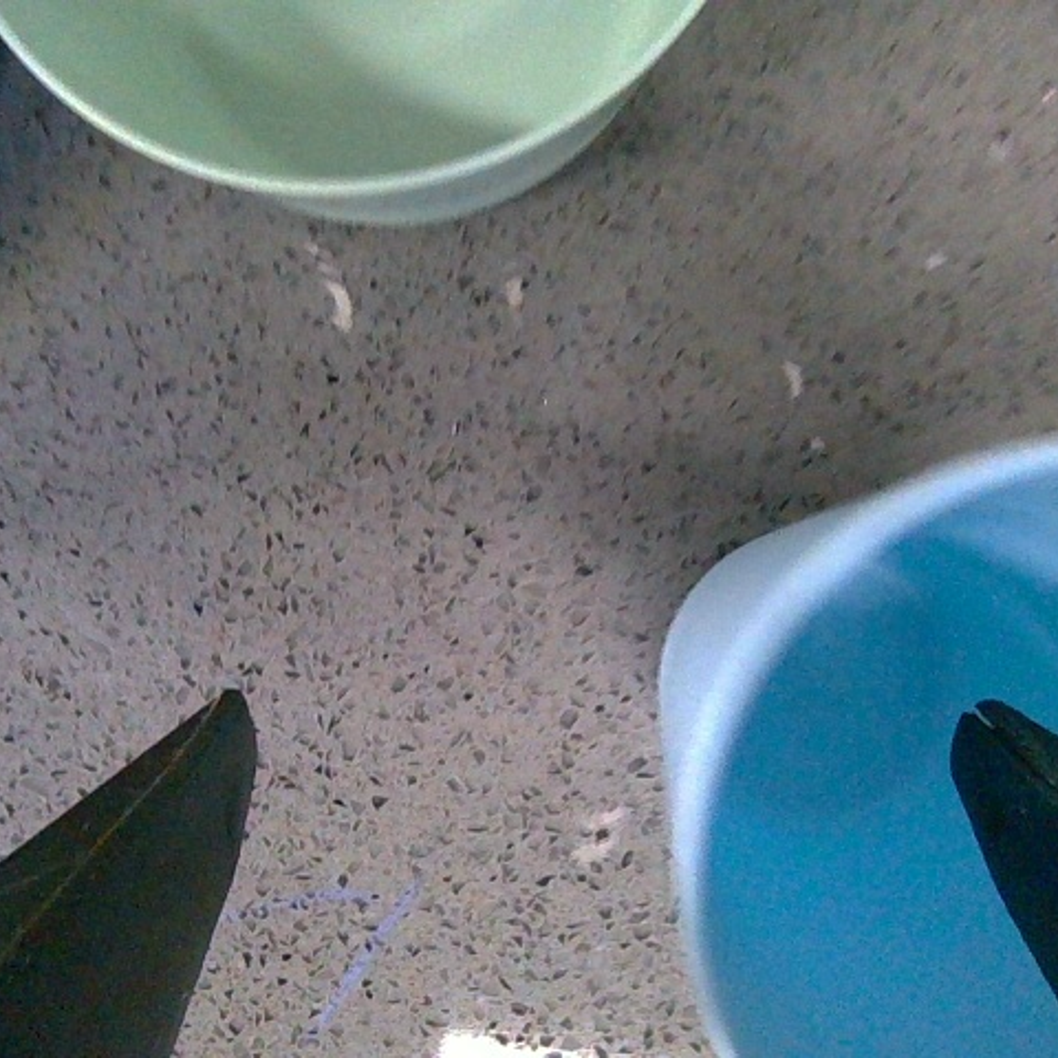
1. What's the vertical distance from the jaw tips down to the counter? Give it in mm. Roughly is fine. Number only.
61
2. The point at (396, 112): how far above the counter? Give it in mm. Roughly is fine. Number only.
0
